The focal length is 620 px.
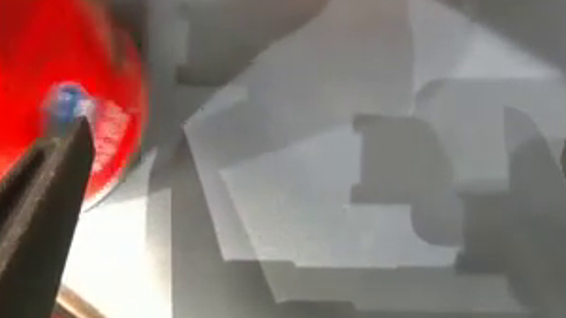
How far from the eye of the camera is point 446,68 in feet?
0.544

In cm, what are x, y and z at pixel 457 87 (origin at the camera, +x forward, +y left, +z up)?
(16.5, -4.7, 1.9)

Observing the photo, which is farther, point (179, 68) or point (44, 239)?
point (179, 68)

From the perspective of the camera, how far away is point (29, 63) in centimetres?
10.9

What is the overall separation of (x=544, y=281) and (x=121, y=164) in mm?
114

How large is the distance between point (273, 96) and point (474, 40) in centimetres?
5.7

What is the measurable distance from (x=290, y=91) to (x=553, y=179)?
73 mm

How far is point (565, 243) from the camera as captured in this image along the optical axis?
15.6cm

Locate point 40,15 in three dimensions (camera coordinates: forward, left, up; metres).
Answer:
(0.107, 0.042, 0.025)

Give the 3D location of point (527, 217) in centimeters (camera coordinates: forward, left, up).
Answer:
(15.8, -6.3, -1.5)

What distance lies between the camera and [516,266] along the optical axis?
15.6 cm

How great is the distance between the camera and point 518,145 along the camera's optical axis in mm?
161

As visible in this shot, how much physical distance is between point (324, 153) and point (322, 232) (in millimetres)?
21

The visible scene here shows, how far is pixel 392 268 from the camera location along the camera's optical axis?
0.161m

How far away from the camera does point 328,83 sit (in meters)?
0.169

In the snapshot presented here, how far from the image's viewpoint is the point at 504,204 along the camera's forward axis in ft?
0.521

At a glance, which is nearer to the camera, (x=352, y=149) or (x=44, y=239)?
(x=44, y=239)

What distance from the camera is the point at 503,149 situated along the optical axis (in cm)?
16.1

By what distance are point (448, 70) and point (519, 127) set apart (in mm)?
24

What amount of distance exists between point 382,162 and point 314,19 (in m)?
0.044
